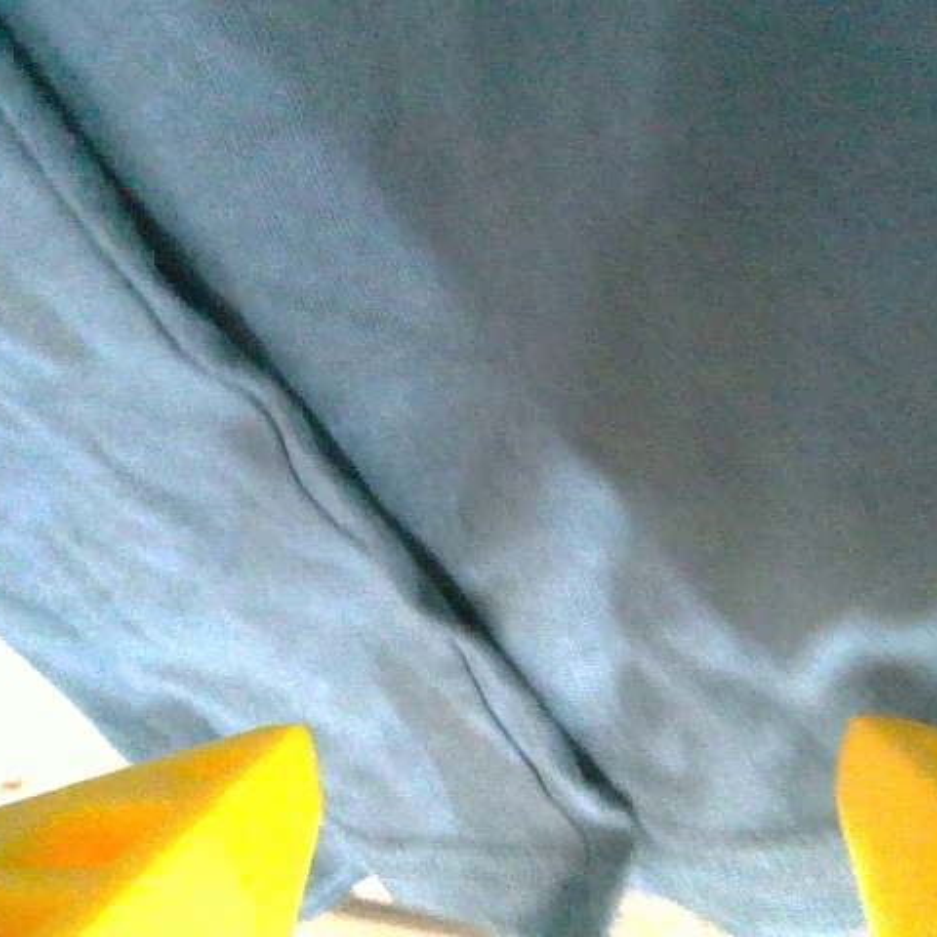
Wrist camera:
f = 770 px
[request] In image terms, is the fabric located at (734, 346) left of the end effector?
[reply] nope
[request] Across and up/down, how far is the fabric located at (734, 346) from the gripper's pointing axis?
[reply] The gripper should go 0.016 m right and 0.050 m up.
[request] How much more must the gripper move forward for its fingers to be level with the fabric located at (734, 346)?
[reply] Still 0.006 m.
